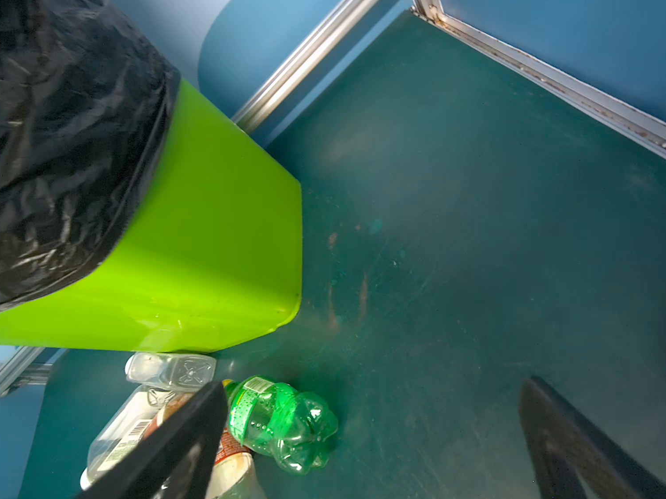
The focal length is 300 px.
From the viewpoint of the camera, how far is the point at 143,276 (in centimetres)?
26.1

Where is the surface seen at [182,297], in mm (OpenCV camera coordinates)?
(-137, 39, 295)

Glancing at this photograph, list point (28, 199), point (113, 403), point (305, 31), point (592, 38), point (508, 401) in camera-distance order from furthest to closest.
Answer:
1. point (113, 403)
2. point (305, 31)
3. point (592, 38)
4. point (508, 401)
5. point (28, 199)

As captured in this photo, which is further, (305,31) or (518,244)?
(305,31)

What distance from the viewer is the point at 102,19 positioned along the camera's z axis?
0.266m

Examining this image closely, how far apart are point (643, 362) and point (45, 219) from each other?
41.1 centimetres

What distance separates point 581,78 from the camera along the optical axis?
0.978 ft

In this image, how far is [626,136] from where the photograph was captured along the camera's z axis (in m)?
0.233

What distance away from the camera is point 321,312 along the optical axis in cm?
38.2

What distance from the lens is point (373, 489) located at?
28.0 cm

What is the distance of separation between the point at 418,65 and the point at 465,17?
0.113 meters

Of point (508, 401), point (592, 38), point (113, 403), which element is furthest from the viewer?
point (113, 403)

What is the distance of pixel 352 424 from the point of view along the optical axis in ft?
1.020

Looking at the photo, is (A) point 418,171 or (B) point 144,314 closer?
(B) point 144,314

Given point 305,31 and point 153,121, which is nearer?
point 153,121

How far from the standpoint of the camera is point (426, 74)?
0.408 meters

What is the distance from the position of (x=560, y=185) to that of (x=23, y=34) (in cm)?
43.5

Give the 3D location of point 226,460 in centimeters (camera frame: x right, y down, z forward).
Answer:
(-10.7, 20.3, 33.8)

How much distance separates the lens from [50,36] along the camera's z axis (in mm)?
226

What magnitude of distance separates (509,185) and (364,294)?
0.193m

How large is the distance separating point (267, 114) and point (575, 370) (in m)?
0.526

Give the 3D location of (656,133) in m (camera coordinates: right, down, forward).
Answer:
(0.315, -0.105, 0.249)

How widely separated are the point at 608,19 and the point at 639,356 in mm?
274
